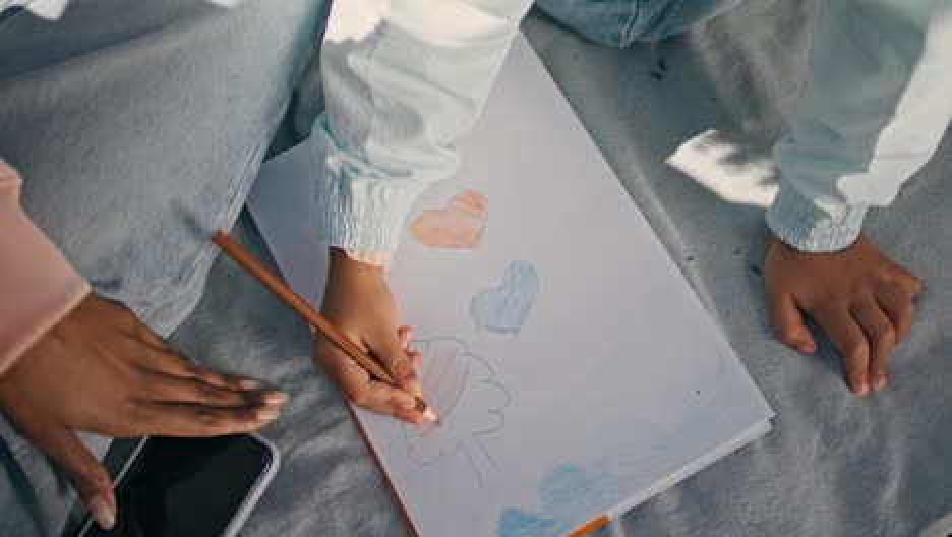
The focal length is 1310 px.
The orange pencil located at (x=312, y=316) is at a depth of 735 mm.
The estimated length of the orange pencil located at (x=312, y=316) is 160 mm.
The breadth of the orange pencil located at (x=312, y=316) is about 7 mm.
